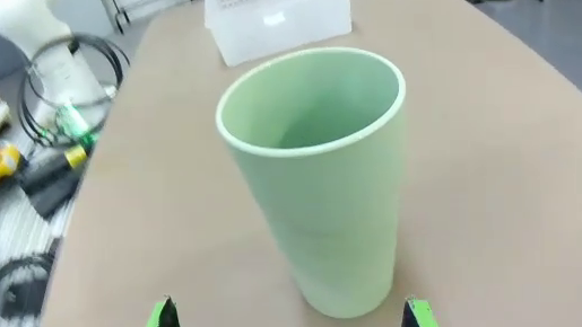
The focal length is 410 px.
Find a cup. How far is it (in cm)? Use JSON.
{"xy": [321, 188], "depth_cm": 16.8}
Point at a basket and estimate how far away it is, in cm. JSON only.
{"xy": [277, 12], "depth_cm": 51.3}
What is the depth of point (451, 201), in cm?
31.9
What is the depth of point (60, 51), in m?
0.709
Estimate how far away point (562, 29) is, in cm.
207.9
